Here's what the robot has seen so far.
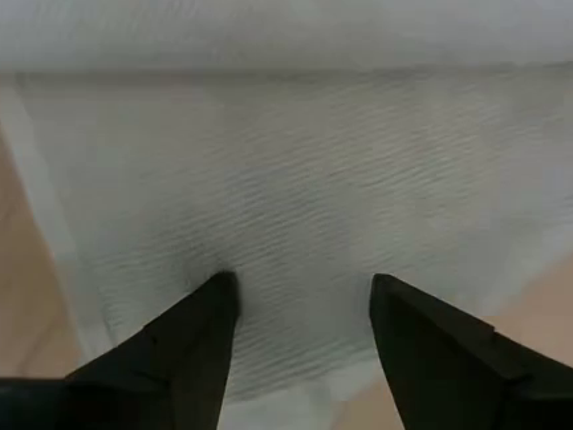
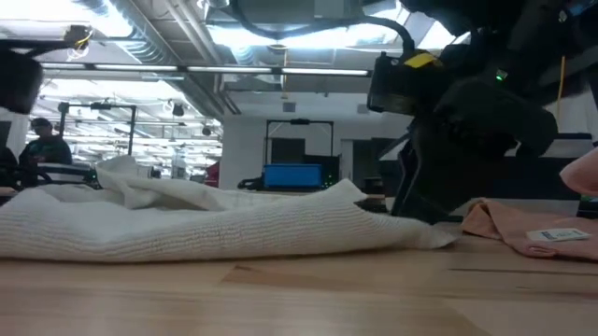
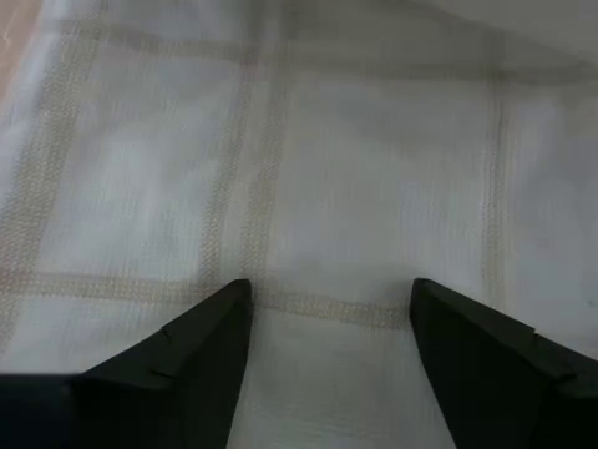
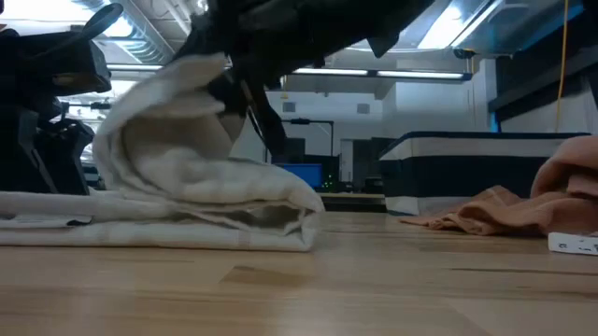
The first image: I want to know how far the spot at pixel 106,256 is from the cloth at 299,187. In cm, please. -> Somewhere around 5 cm.
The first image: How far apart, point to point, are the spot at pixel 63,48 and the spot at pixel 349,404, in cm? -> They're about 12 cm apart.
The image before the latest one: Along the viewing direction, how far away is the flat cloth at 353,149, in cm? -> The camera is 13 cm from the flat cloth at 353,149.
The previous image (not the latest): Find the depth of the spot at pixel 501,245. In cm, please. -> Around 13 cm.
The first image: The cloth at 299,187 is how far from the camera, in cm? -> It's roughly 11 cm from the lens.
